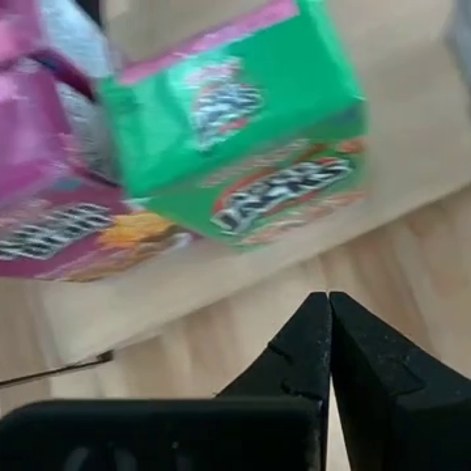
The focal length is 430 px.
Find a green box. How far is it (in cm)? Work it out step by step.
Pixel: (236, 111)
Edge pixels: (126, 188), (357, 81)
Span in pixels = √((357 − 126)² + (188 − 81)²) = 255 px
Actual span ≈ 7.0 cm
Depth = focal length × actual span / span in pixels = 430 × 7.0 / 255 = 11.8 cm
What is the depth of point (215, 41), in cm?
11.8
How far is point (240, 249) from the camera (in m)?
0.223
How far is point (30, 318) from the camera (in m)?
0.302
